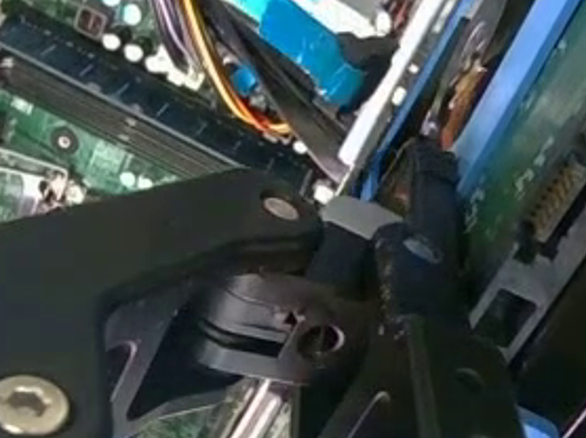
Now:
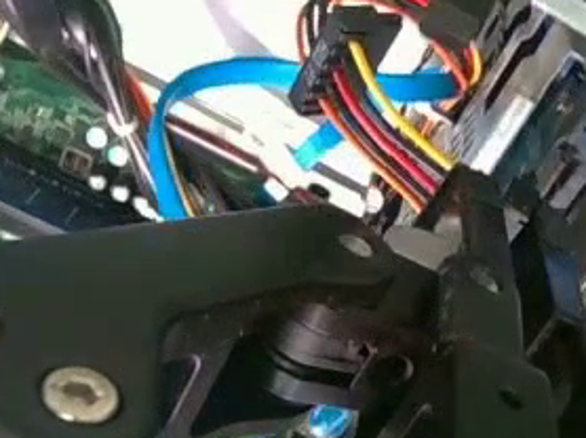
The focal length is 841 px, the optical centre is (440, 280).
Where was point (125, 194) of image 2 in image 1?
[138, 54]
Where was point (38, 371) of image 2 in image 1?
on the gripper
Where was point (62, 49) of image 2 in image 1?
out of view
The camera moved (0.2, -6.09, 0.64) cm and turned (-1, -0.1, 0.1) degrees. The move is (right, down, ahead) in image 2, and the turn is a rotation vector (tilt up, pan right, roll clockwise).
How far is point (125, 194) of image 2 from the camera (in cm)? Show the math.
In image 1: (138, 54)
Lens distortion: small
With the camera's turn undone = (138, 54) rotated by (1, 0.1, -0.1) degrees = (138, 39)
Disparity in y = 39 - 194 = -155 px
Pixels from centre = 39 - 280 = -241 px
Depth = (focal length · move down - pixels from centre · move ahead) / disparity = (841 · (-6.09) - (-241) · 0.64) / (-155) = (-5121.69 - (-154.24)) / (-155) = -4967.45 / (-155) = 32.0 cm
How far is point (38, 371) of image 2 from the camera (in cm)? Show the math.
In image 1: it moves with the camera, so can't triangulate
Estimated depth ≈ 6.9 cm
